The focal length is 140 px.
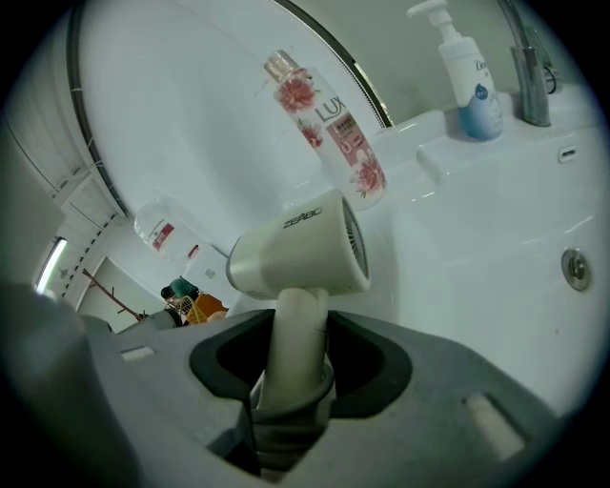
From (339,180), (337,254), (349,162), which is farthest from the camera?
(339,180)

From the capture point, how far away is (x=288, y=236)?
0.272 feet

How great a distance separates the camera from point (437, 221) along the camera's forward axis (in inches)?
4.06

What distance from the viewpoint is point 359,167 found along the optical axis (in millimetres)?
151

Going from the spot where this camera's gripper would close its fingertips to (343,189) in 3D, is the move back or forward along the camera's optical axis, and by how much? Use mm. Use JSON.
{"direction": "forward", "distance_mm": 68}

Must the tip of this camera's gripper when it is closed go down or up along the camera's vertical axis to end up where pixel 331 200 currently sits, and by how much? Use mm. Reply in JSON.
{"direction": "up", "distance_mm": 78}

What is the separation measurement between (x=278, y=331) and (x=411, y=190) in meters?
0.20

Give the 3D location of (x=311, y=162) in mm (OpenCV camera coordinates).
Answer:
(15, -164, 269)

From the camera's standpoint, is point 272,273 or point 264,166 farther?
point 264,166

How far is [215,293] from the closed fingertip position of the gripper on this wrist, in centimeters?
106.8

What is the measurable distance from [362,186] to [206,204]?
0.62 metres

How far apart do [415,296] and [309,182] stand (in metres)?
0.26

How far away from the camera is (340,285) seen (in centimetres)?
8.0

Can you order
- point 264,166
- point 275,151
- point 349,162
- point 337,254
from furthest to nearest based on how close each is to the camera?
point 264,166 > point 275,151 > point 349,162 > point 337,254

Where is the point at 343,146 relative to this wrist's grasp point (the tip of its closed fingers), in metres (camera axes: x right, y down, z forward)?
(0.050, -0.159, 0.030)

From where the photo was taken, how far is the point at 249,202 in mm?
433

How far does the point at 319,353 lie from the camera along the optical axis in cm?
7.5

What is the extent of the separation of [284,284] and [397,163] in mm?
237

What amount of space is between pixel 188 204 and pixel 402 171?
83.7 centimetres

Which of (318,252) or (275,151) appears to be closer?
(318,252)

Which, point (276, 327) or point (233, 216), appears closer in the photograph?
point (276, 327)

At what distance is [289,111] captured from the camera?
11.8cm

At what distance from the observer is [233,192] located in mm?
421

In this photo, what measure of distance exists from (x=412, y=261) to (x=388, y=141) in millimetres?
188

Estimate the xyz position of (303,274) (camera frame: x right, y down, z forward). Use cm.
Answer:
(0.0, 1.8, 8.0)

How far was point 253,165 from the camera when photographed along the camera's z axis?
0.32 metres

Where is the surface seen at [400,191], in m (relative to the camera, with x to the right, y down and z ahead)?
(0.123, -0.066, 0.157)
